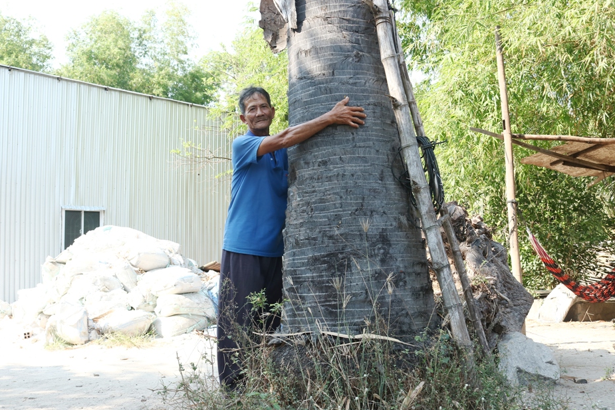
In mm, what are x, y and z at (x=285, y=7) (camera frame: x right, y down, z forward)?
(-119, -1068, 3205)

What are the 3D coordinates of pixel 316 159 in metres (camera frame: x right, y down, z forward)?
(0.04, -0.23, 3.03)

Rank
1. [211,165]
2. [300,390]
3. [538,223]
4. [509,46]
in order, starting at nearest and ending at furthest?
[300,390] < [509,46] < [538,223] < [211,165]

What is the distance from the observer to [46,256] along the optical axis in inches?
455

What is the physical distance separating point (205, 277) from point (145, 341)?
8.53ft

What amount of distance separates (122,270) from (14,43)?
22289mm

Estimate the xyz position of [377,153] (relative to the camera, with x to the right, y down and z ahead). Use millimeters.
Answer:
(354, -263, 3024)

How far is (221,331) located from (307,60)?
1538 millimetres

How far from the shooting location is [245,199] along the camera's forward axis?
3324mm

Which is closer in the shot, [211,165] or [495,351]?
[495,351]

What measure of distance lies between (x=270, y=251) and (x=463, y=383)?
1.24 m

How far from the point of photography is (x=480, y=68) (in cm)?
758

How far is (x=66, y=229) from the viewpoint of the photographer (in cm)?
1197

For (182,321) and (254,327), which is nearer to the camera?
(254,327)

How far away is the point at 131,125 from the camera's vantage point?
42.8 ft

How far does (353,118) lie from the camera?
2977 mm

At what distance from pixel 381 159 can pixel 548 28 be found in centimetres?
441

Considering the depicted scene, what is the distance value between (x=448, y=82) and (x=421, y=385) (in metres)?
6.10

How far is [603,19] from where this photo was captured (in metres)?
6.08

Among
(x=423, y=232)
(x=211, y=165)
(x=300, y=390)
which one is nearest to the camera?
(x=300, y=390)

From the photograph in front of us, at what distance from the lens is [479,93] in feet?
25.6

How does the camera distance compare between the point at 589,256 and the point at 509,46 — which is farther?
the point at 589,256

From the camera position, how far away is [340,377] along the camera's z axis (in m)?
2.64
